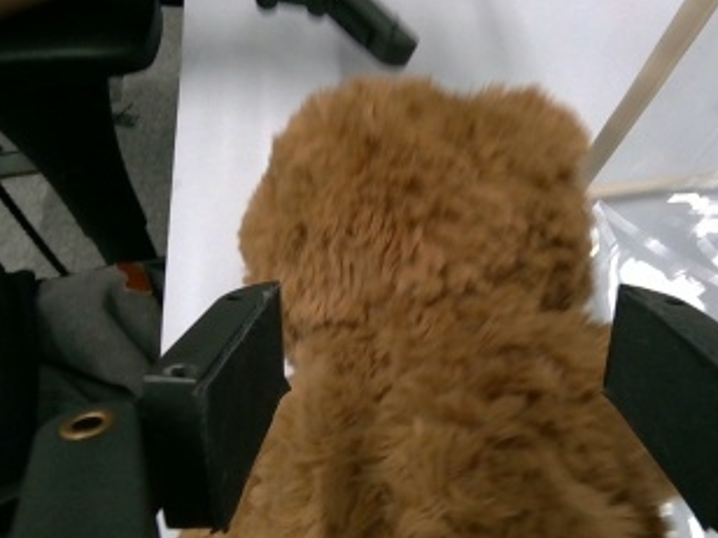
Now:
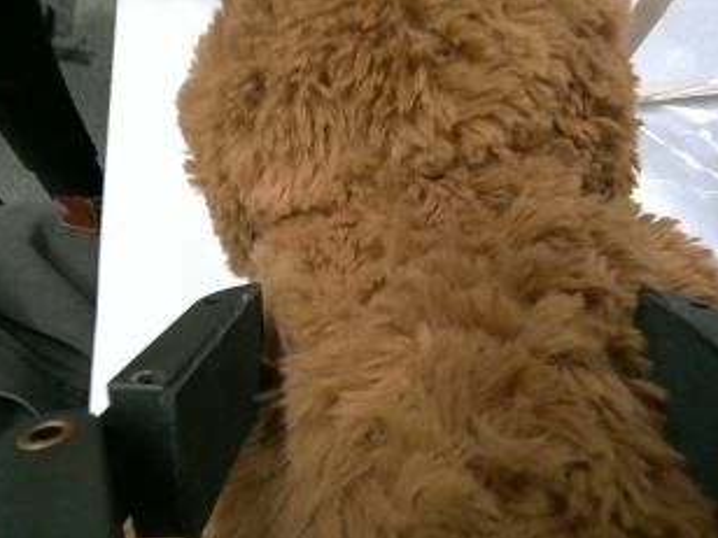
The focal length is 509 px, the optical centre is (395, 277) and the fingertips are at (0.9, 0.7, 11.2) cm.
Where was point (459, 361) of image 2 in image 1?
[439, 445]
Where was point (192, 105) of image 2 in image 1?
[251, 238]
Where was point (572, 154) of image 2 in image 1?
[532, 280]
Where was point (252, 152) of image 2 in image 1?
[297, 279]
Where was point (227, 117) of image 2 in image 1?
[278, 252]
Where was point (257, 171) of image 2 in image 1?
[300, 291]
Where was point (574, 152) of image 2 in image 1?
[534, 278]
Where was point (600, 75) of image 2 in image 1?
[555, 215]
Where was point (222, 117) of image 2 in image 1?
[275, 251]
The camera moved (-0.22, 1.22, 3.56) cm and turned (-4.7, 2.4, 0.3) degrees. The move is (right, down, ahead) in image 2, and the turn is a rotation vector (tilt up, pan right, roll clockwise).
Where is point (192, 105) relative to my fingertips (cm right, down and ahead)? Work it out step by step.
Match in image 1: (251, 238)
Lens distortion: small
Corrected for the turn = (251, 238) rotated by (4.7, -2.4, -0.3) degrees = (226, 196)
Parallax in y = 196 - 105 = 91 px
Pixels from centre = 196 - 277 = -81 px
Depth = (focal length * move down - pixels from centre * move ahead) / parallax = (509 * 1.22 - (-81) * 3.56) / 91 = (620.98 - (-288.36)) / 91 = 909.34 / 91 = 10.0 cm
Right of the camera = (x - centre x) * depth / focal length = (192 - 395) * 10.0 / 509 = -4.0 cm
Down from the camera = (y - centre y) * depth / focal length = (105 - 277) * 10.0 / 509 = -3.4 cm
From the fingertips = (right, down, depth) - fingertips = (-4.0, -3.4, 10.0) - (0.9, 0.7, 11.2) = (-4.9, -4.1, -1.2) cm
Between the fingers? no
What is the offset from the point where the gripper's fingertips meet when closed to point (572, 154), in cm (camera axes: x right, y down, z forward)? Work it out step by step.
Match in image 1: (532, 280)
Lens distortion: small
Corrected for the turn = (532, 280) rotated by (4.7, -2.4, -0.3) degrees = (510, 238)
Parallax in y = 238 - 154 = 84 px
Pixels from centre = 238 - 277 = -39 px
Depth = (focal length * move down - pixels from centre * move ahead) / parallax = (509 * 1.22 - (-39) * 3.56) / 84 = (620.98 - (-138.84)) / 84 = 759.82 / 84 = 9.0 cm
Right of the camera = (x - centre x) * depth / focal length = (572 - 395) * 9.0 / 509 = 3.1 cm
Down from the camera = (y - centre y) * depth / focal length = (154 - 277) * 9.0 / 509 = -2.2 cm
From the fingertips = (right, down, depth) - fingertips = (3.1, -2.2, 9.0) - (0.9, 0.7, 11.2) = (2.2, -2.9, -2.2) cm
Between the fingers? no
